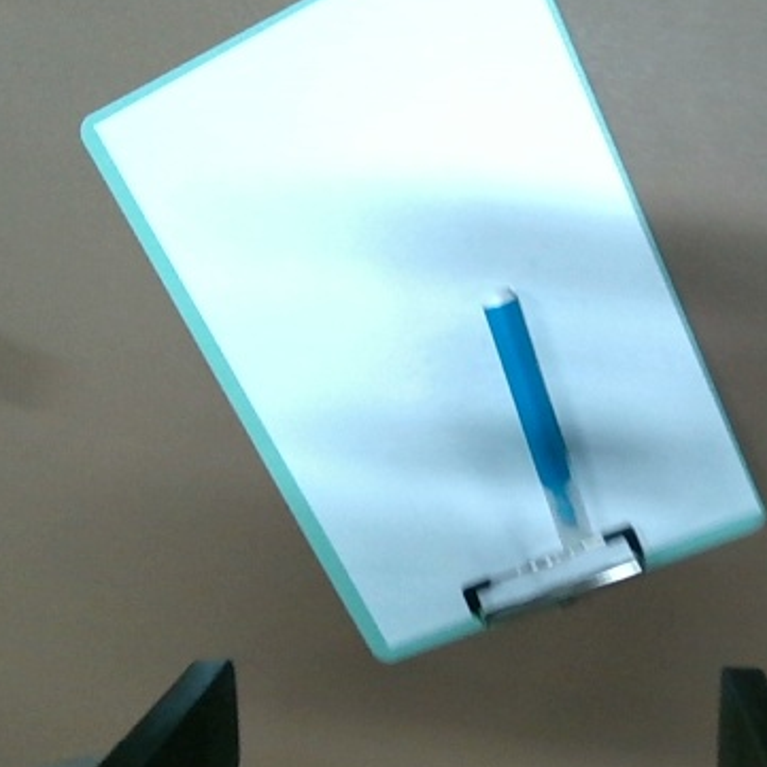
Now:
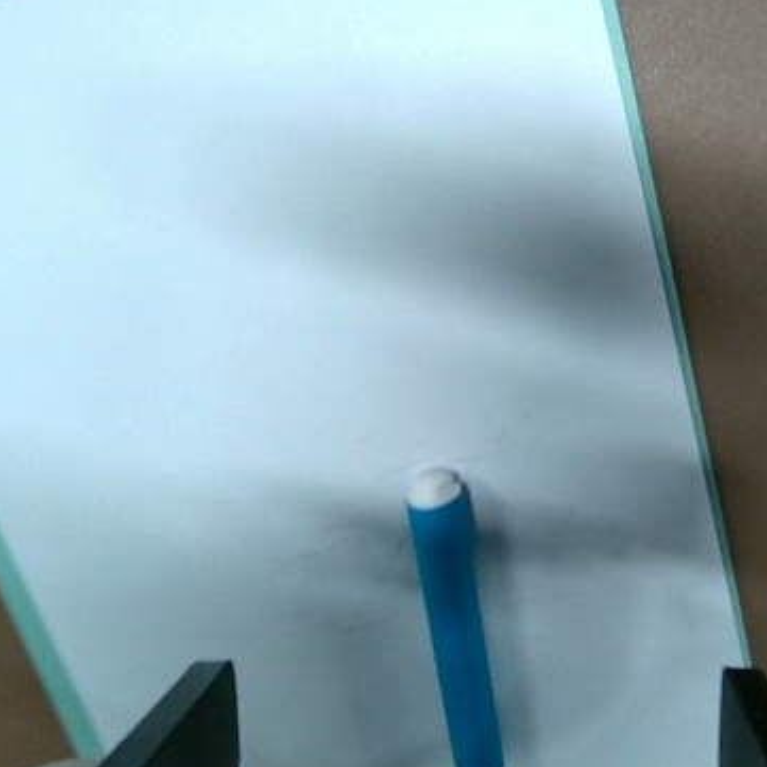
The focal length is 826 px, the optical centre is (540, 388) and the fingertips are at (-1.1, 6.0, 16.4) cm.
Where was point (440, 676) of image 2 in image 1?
[521, 417]
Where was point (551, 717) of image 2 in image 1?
[595, 439]
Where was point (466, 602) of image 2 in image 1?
[529, 363]
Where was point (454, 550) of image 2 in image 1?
[516, 334]
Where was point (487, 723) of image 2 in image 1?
[555, 440]
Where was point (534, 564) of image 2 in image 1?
[567, 338]
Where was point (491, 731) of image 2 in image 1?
[559, 446]
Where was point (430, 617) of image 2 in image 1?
[509, 382]
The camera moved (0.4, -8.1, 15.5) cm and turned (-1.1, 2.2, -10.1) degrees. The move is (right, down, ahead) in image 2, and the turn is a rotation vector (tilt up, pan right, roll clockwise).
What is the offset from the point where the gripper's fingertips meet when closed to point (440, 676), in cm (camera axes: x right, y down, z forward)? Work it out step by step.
Same point in image 1: (521, 417)
Lens distortion: small
Corrected for the turn = (521, 417) rotated by (1.1, -2.2, 10.1) degrees = (486, 395)
Shift in y = 395 − 676 = -281 px
Pixels from centre = 395 − 388 = 7 px
Depth = (focal length × move down − pixels from centre × move ahead) ÷ shift = (826 × (-8.1) − 7 × 15.5) ÷ (-281) = (-6690.6 − 108.5) ÷ (-281) = -6799.1 ÷ (-281) = 24.2 cm
Right of the camera = (x − centre x) × depth ÷ focal length = (440 − 540) × 24.2 ÷ 826 = -2.9 cm
Down from the camera = (y − centre y) × depth ÷ focal length = (676 − 388) × 24.2 ÷ 826 = 8.4 cm
Offset = (right, down, depth) − fingertips = (-2.9, 8.4, 24.2) − (-1.1, 6.0, 16.4) = (-1.8, 2.4, 7.8) cm
Would closing now pinch that exact spot? no
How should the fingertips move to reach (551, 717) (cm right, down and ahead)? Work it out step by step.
Same point in image 1: (595, 439)
Lens distortion: small
Corrected for the turn = (595, 439) rotated by (1.1, -2.2, 10.1) degrees = (555, 429)
Shift in y = 429 − 717 = -288 px
Pixels from centre = 429 − 388 = 41 px
Depth = (focal length × move down − pixels from centre × move ahead) ÷ shift = (826 × (-8.1) − 41 × 15.5) ÷ (-288) = (-6690.6 − 635.5) ÷ (-288) = -7326.1 ÷ (-288) = 25.4 cm
Right of the camera = (x − centre x) × depth ÷ focal length = (551 − 540) × 25.4 ÷ 826 = 0.3 cm
Down from the camera = (y − centre y) × depth ÷ focal length = (717 − 388) × 25.4 ÷ 826 = 10.1 cm
Offset = (right, down, depth) − fingertips = (0.3, 10.1, 25.4) − (-1.1, 6.0, 16.4) = (1.4, 4.1, 9.0) cm
Would closing now pinch that exact spot? no
